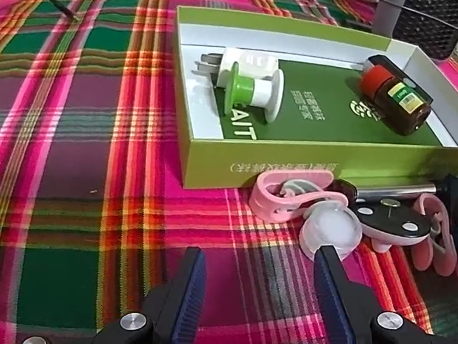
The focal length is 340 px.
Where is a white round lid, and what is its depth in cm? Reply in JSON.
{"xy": [331, 229], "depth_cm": 15.3}
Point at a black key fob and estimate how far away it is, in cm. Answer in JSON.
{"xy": [391, 221], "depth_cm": 16.1}
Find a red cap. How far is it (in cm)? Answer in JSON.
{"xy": [374, 81], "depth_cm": 25.0}
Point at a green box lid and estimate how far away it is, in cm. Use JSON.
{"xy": [314, 161], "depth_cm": 17.2}
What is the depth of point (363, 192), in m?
0.177
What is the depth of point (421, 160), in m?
0.197
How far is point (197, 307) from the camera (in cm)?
9.8
